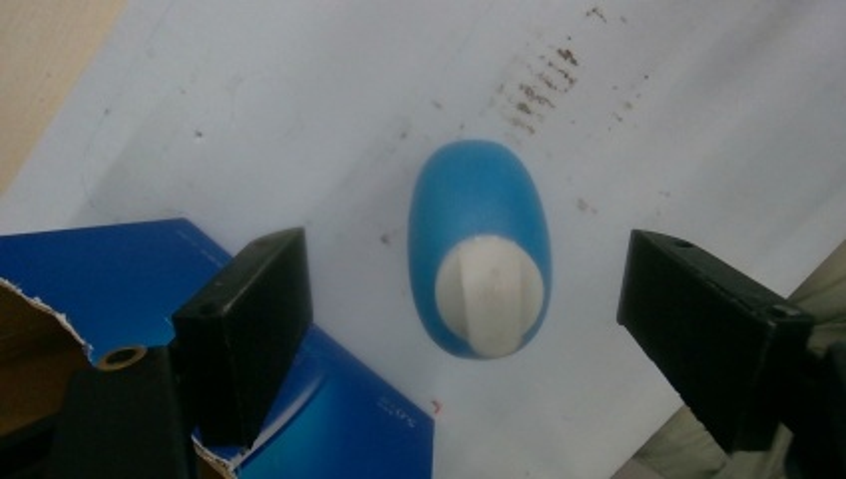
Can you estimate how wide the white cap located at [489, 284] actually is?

It measures about 3.2 centimeters.

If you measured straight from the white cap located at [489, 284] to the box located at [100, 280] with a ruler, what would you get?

About 19.4 centimeters, straight-line.

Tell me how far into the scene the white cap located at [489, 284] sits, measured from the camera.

About 12.4 centimeters from the camera.

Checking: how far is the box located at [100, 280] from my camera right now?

Approximately 20.7 centimeters.

